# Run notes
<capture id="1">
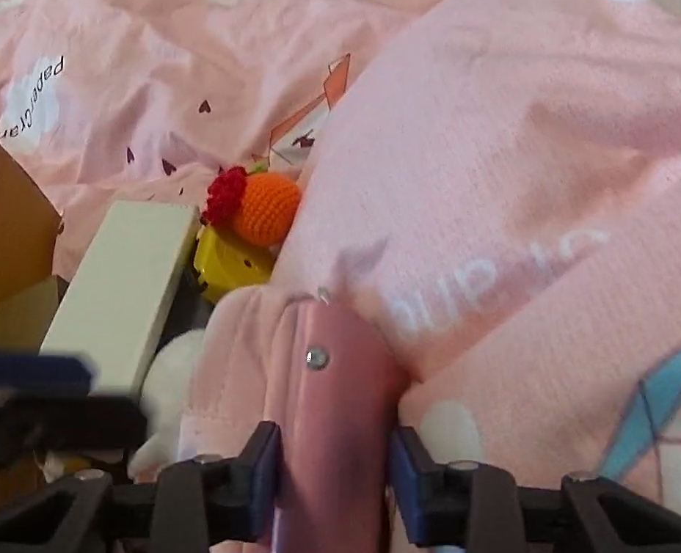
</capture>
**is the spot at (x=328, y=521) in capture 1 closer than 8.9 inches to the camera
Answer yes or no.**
Yes

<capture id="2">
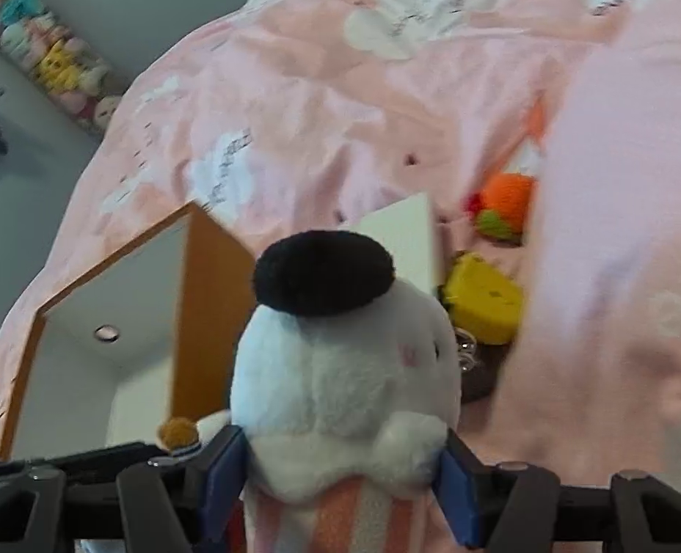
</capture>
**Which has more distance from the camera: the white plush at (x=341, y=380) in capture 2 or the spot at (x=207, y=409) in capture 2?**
The spot at (x=207, y=409) in capture 2

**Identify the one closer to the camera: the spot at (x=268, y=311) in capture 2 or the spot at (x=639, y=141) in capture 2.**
The spot at (x=268, y=311) in capture 2

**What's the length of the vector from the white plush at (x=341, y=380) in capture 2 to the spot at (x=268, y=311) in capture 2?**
1.0 inches

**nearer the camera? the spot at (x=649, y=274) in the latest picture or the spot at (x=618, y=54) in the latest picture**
The spot at (x=649, y=274) in the latest picture

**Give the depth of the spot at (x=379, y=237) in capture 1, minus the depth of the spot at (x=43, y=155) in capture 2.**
-68.7 inches

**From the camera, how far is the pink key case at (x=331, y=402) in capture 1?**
5.0 inches

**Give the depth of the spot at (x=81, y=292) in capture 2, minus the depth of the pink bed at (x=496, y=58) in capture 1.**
10.2 inches

